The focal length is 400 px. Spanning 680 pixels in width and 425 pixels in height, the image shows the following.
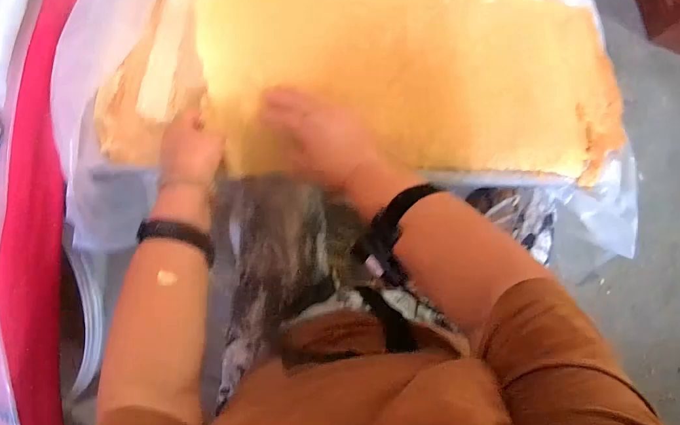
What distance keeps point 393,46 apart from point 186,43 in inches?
11.25

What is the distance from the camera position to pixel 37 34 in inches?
15.16

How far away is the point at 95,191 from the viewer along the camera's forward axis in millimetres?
467

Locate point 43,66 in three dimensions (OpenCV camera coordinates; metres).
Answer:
(-0.379, -0.188, 0.392)

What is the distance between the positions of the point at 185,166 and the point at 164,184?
0.030 meters

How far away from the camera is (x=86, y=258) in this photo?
60.0 cm

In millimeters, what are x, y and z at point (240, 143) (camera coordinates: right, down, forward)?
(-126, -89, 499)

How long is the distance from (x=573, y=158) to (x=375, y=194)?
1.106ft

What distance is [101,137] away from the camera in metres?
0.488

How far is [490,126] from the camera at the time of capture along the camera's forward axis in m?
0.528

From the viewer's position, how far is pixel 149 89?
1.594 ft

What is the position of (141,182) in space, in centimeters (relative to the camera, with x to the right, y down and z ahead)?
(-27.8, -4.0, 51.7)

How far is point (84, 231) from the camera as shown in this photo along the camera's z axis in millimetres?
434

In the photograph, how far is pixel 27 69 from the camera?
0.379m

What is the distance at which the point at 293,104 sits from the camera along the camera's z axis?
1.491 ft

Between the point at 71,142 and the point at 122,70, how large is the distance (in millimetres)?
176
